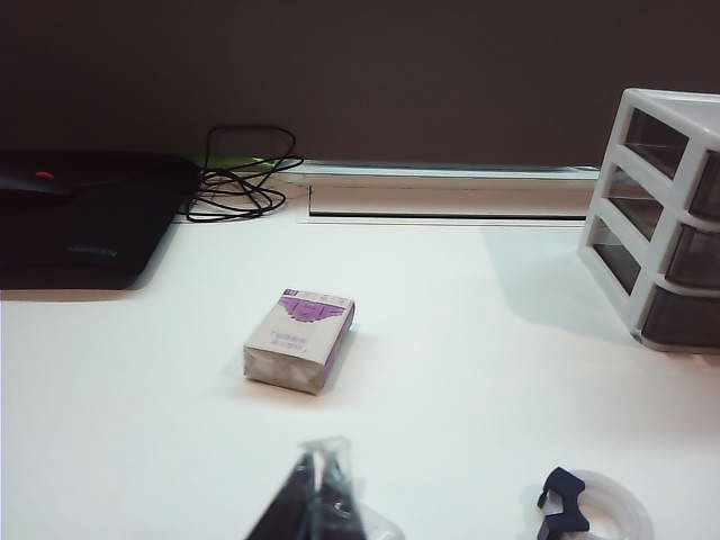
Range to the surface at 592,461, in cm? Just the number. 29.5
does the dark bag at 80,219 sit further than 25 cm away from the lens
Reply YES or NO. YES
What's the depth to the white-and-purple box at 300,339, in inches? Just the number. 13.1
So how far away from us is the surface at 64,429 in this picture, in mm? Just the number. 293
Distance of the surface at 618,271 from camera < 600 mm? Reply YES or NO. YES
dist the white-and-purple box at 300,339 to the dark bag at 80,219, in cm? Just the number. 26.5
